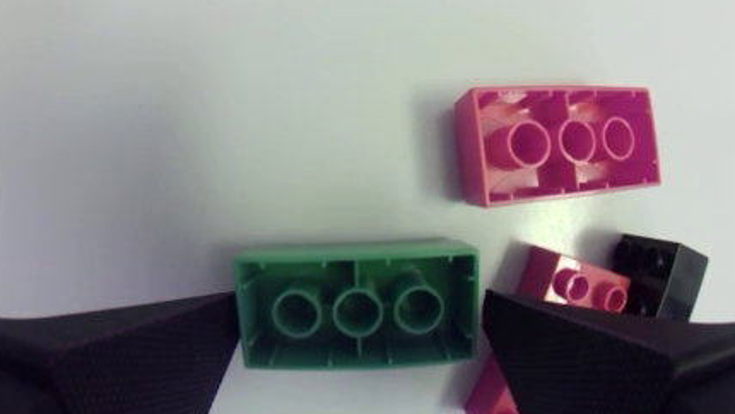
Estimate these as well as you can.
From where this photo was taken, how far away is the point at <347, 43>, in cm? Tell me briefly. The point at <347, 43> sits 11.6 cm from the camera.
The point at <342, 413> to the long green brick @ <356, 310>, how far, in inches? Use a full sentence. The segment joining the point at <342, 413> and the long green brick @ <356, 310> has a length of 1.8 in.
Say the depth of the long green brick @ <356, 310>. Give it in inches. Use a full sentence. From the lens, the long green brick @ <356, 310> is about 4.1 in away.
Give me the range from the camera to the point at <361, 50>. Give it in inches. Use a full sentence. From where the picture was taken, the point at <361, 50> is about 4.6 in away.
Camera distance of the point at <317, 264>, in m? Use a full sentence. From the lens, the point at <317, 264> is about 0.105 m away.
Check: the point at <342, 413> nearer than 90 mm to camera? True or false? False.
